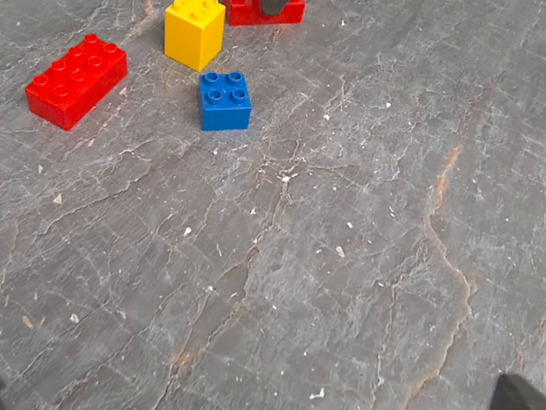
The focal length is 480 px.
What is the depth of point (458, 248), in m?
0.288
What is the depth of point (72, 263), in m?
0.253
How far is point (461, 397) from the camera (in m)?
0.234
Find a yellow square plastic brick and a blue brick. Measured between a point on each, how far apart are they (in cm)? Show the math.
Yellow square plastic brick: pixel (197, 14), depth ≈ 33.3 cm
Blue brick: pixel (226, 104), depth ≈ 31.5 cm
Difference in the image plane ≈ 6.2 cm
Depth difference = 33.3 − 31.5 = 1.8 cm
Total distance = √(difference in the image plane² + depth difference²) = √(6.2² + 1.8²) = 6.5 cm
